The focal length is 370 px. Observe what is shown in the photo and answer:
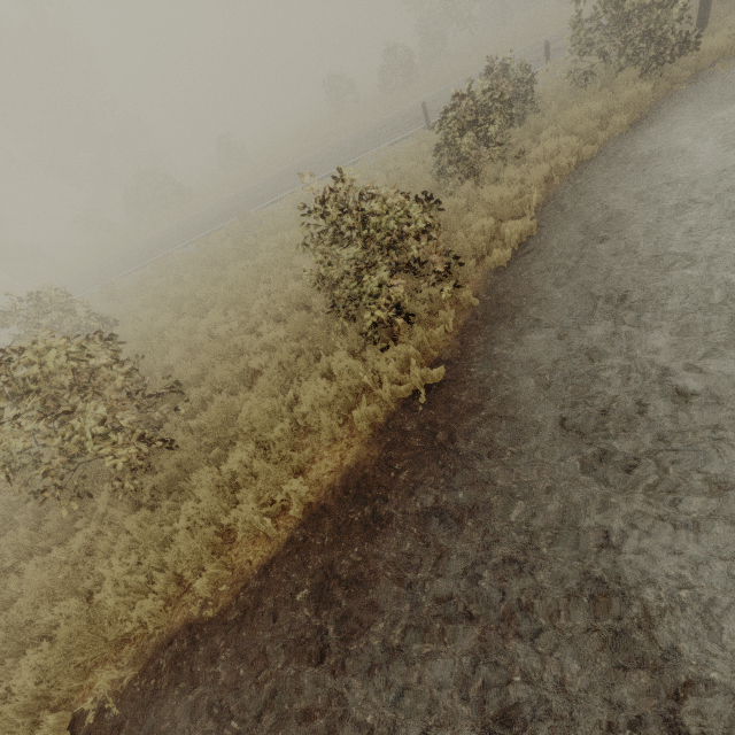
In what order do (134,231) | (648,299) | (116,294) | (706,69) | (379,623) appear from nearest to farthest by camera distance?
(379,623), (648,299), (706,69), (116,294), (134,231)

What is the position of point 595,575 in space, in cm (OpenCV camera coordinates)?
(192, 175, 309)

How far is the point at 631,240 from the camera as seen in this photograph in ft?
19.5

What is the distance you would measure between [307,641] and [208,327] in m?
7.19

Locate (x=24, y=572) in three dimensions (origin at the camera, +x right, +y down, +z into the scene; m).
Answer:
(-4.79, 2.87, 5.14)

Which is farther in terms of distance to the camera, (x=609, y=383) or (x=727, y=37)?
(x=727, y=37)

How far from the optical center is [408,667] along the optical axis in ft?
10.2

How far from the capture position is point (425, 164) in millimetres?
11383

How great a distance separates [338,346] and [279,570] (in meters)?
3.42

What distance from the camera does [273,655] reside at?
357cm

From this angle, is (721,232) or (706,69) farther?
(706,69)

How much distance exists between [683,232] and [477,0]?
34536 mm

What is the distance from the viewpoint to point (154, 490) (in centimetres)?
567

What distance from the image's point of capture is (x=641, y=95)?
855cm

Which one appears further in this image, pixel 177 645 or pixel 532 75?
pixel 532 75

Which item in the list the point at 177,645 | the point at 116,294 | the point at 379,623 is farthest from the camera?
the point at 116,294

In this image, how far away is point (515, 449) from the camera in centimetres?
413

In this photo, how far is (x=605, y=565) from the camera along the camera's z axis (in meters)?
3.12

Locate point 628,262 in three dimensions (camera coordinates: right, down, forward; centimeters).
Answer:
(399, -161, 561)

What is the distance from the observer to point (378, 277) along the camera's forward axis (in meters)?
5.12
